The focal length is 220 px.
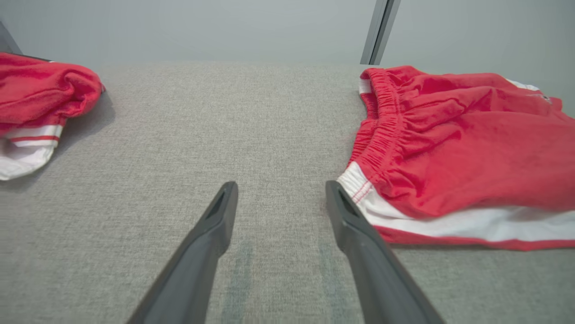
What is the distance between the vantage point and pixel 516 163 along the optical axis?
15.3 cm

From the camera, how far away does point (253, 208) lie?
5.94 inches

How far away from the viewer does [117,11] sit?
51.8cm

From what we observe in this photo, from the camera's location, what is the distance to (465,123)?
186 millimetres

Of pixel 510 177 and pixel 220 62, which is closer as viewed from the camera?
pixel 510 177

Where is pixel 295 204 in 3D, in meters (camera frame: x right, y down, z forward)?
(0.006, 0.023, 0.154)

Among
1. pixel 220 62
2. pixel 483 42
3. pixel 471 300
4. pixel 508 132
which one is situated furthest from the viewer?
pixel 483 42

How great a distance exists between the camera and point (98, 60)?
587 millimetres

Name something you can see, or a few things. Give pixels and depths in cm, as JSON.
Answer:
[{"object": "shorts", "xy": [458, 153], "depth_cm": 16.7}]

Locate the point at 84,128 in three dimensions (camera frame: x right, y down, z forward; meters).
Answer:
(-0.196, -0.042, 0.206)

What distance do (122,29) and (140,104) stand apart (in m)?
0.501

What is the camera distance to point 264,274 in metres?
0.125

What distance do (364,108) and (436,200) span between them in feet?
0.449

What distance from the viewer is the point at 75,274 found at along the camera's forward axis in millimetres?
120

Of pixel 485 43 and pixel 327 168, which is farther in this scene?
pixel 485 43

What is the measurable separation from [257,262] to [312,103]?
0.592ft

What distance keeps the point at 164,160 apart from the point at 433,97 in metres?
0.229

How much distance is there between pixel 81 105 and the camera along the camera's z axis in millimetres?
185
